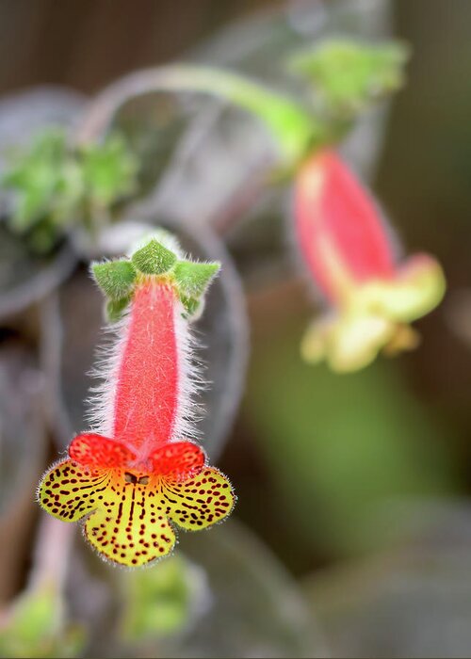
how long is the thing, the hairy flower tube at pixel (143, 417)
(Unit: centimetres) A rough figure will do. Answer: About 3cm.
What's the biggest dimension of the yellow flower lip at pixel (377, 316)? (Unit: centimetres) A rough figure will do. Answer: About 2cm.
